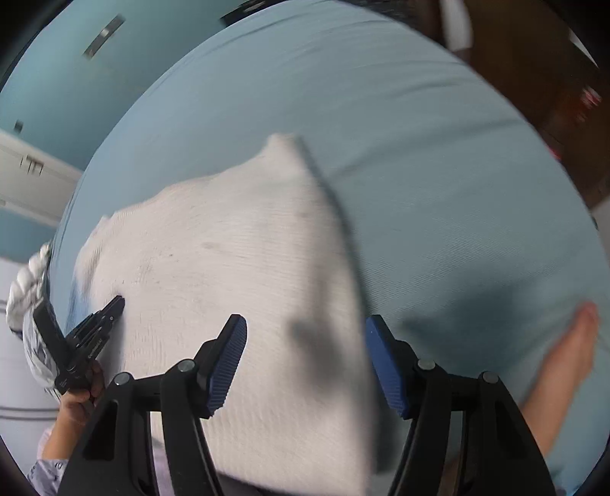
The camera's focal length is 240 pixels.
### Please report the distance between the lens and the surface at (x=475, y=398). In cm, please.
5

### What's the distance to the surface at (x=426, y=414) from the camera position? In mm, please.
49

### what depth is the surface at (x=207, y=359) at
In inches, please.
3

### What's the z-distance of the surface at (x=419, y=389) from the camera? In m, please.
0.06

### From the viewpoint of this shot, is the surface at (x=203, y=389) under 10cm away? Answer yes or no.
Yes

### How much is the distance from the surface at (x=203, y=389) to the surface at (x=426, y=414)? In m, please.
0.07

